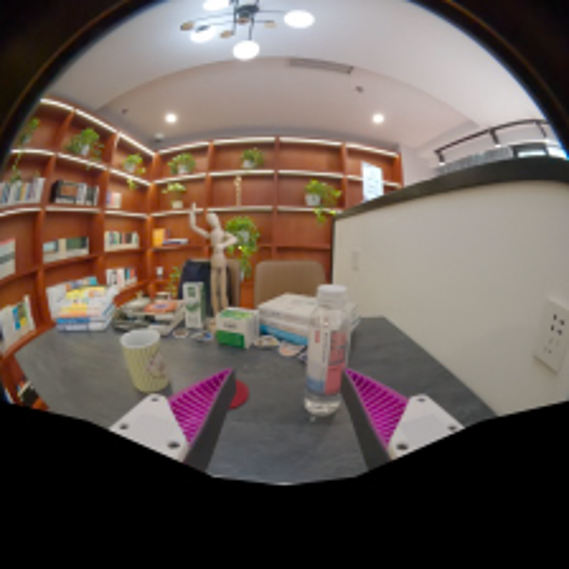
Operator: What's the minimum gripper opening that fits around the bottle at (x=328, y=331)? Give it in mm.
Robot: 52 mm
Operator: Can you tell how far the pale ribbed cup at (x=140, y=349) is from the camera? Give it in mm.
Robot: 298 mm
